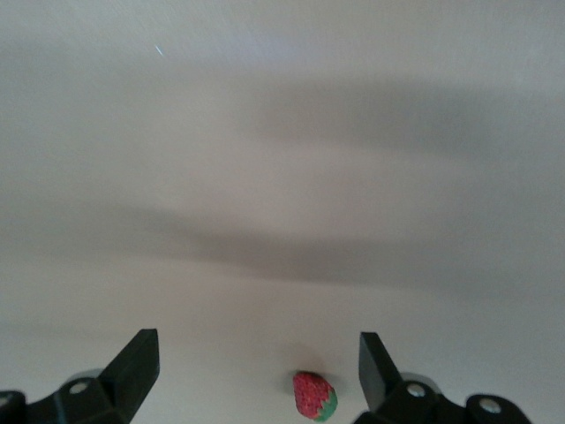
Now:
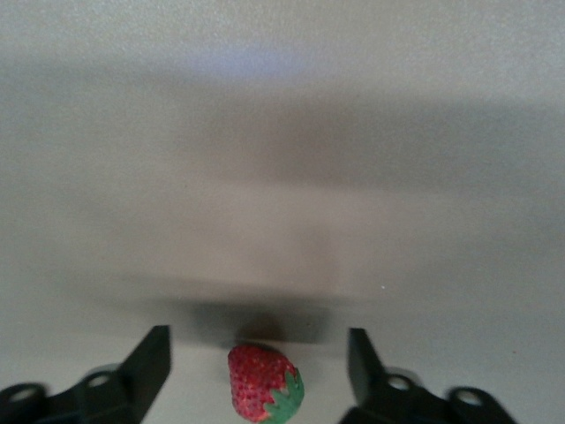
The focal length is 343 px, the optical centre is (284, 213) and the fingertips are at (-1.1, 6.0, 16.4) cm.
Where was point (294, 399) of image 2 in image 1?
[333, 405]
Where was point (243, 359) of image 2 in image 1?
[302, 382]
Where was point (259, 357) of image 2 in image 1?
[312, 381]
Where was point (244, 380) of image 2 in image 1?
[304, 395]
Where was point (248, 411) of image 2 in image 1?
[308, 412]
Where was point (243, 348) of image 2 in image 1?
[302, 375]
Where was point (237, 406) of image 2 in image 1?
[301, 410]
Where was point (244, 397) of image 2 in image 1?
[306, 404]
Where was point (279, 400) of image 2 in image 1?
[325, 406]
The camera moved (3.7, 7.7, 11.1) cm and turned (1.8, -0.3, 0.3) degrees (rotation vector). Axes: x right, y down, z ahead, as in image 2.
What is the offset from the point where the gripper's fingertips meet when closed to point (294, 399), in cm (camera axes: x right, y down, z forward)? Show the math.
Same point in image 1: (333, 405)
Lens distortion: small
With the camera's turn undone = (333, 405) rotated by (-1.8, 0.3, -0.3) degrees = (337, 419)
Parallax in x = 337 − 294 = 43 px
Pixels from centre = 337 − 284 = 53 px
Depth = (focal length × move right − pixels from centre × move ahead) ÷ parallax = (343 × 3.7 − 53 × 11.1) ÷ 43 = (1269.1 − 588.3) ÷ 43 = 680.8 ÷ 43 = 15.8 cm
Right of the camera = (x − centre x) × depth ÷ focal length = (294 − 284) × 15.8 ÷ 343 = 0.5 cm
Down from the camera = (y − centre y) × depth ÷ focal length = (399 − 213) × 15.8 ÷ 343 = 8.6 cm
From the fingertips = (right, down, depth) − fingertips = (0.5, 8.6, 15.8) − (-1.1, 6.0, 16.4) = (1.6, 2.6, -0.6) cm
Would the fingertips close on that exact spot? no
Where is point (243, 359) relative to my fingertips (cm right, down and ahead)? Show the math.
Same point in image 1: (302, 382)
Lens distortion: small
With the camera's turn undone = (302, 382) rotated by (-1.8, 0.3, -0.3) degrees = (305, 396)
Parallax in x = 305 − 243 = 62 px
Pixels from centre = 305 − 284 = 21 px
Depth = (focal length × move right − pixels from centre × move ahead) ÷ parallax = (343 × 3.7 − 21 × 11.1) ÷ 62 = (1269.1 − 233.1) ÷ 62 = 1036 ÷ 62 = 16.7 cm
Right of the camera = (x − centre x) × depth ÷ focal length = (243 − 284) × 16.7 ÷ 343 = -2.0 cm
Down from the camera = (y − centre y) × depth ÷ focal length = (359 − 213) × 16.7 ÷ 343 = 7.1 cm
From the fingertips = (right, down, depth) − fingertips = (-2.0, 7.1, 16.7) − (-1.1, 6.0, 16.4) = (-0.9, 1.1, 0.3) cm
Would the fingertips close on that exact spot? maybe
